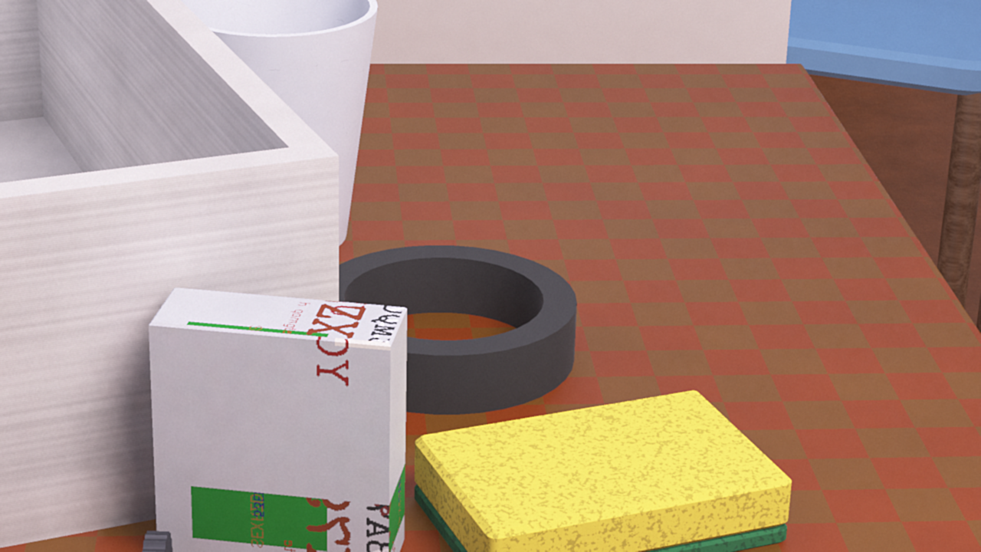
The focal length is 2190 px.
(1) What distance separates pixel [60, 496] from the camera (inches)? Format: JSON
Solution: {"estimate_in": 27.8}
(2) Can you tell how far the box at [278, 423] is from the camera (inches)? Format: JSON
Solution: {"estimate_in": 26.5}
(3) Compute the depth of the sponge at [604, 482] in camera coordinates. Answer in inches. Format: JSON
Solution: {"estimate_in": 27.8}
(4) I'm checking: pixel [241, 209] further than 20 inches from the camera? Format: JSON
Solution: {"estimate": true}
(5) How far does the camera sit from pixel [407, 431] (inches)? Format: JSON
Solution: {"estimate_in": 30.9}
